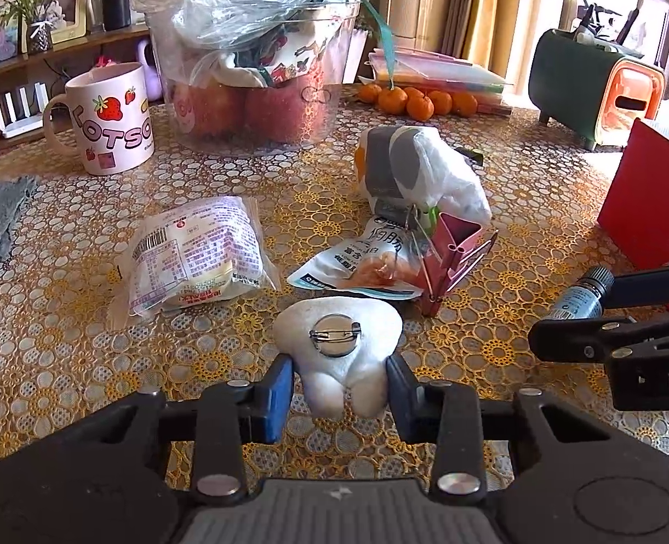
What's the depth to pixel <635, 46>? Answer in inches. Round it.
62 inches.
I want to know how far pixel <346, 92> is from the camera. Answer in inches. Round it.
21 inches.
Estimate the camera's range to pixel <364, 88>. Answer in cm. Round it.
50 centimetres.
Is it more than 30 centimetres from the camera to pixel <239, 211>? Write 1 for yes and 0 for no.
0
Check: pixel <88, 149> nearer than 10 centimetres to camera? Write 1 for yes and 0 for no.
0
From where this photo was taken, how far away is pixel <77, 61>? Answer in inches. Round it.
54 inches.
